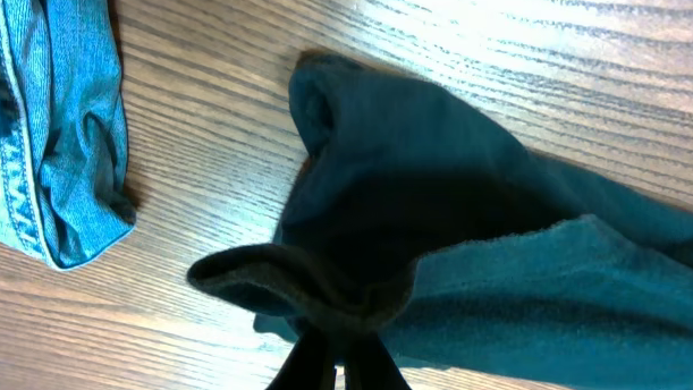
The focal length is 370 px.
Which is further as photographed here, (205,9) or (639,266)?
(639,266)

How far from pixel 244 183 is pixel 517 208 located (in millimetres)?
140

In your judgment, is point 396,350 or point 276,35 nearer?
point 276,35

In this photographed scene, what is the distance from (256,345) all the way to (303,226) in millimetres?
104

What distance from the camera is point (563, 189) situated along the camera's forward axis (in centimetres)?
18.4

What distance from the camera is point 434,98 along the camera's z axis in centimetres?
16.8

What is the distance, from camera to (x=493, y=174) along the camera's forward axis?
0.593 feet

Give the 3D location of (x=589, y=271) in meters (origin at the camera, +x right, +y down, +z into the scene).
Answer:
(0.130, 0.041, 0.197)

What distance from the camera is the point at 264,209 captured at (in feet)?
0.637

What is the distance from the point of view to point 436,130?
0.169m

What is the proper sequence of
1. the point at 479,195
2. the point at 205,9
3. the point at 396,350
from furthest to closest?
1. the point at 396,350
2. the point at 479,195
3. the point at 205,9

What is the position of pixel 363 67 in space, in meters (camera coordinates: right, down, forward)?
(0.007, -0.056, 0.163)

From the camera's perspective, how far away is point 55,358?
0.243 m

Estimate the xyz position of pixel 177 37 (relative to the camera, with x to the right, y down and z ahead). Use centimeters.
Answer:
(-7.2, -6.7, 15.6)

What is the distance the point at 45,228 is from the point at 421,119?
0.176 metres

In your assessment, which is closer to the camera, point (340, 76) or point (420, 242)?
point (340, 76)

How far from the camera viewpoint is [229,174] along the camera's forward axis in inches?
7.28

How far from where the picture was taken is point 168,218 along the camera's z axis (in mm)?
196

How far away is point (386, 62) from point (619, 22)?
0.100m

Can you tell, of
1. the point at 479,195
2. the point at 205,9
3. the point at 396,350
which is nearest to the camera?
the point at 205,9

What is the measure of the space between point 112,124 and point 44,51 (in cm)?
3.7

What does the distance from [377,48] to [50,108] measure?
0.460 ft

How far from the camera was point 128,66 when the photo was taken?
161mm
